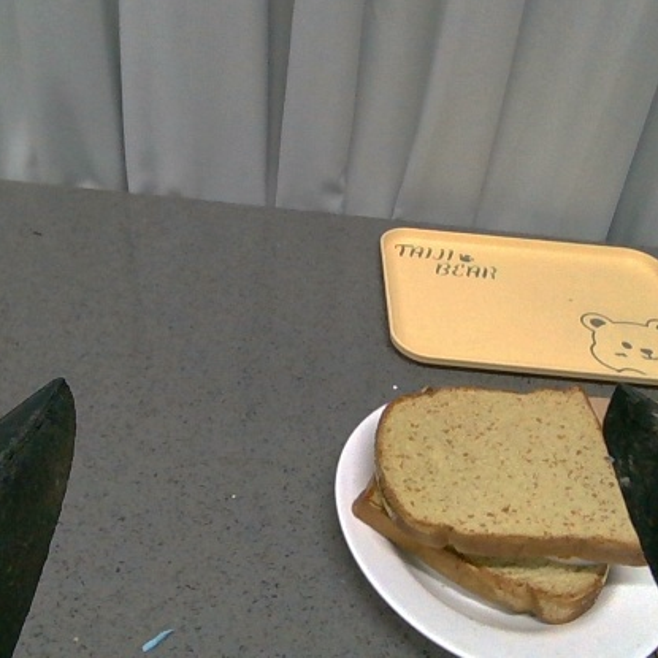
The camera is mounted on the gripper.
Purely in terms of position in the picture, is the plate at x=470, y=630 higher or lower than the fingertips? Lower.
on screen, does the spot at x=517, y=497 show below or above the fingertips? Below.
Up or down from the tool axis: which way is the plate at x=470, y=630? Down.
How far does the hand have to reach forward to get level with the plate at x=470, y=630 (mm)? 110 mm.
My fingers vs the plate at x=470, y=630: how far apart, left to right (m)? 0.088 m to the right.
